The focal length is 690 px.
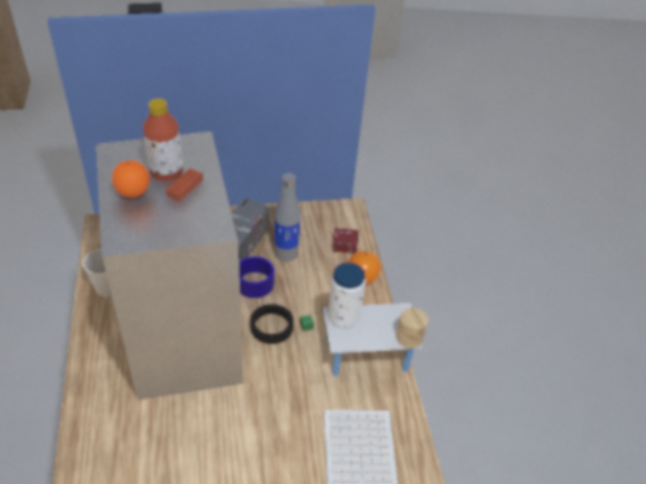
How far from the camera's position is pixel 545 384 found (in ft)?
7.736

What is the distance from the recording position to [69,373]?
1.390 meters

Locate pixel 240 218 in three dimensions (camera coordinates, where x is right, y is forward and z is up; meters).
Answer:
(-0.201, 1.668, 0.057)

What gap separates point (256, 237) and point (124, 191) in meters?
0.563

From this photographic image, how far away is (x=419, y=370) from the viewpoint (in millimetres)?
2366

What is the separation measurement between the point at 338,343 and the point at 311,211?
520mm

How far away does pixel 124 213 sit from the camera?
1156 millimetres

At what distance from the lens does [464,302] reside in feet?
8.575

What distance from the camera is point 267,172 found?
77.23 inches

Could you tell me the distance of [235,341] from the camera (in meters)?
1.303

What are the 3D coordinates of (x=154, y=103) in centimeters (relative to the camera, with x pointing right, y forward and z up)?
(-28.0, 115.1, 22.7)

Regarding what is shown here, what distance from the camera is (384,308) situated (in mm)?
1459

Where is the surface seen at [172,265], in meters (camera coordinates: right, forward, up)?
(-0.251, 1.127, -0.039)

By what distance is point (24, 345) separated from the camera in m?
2.329
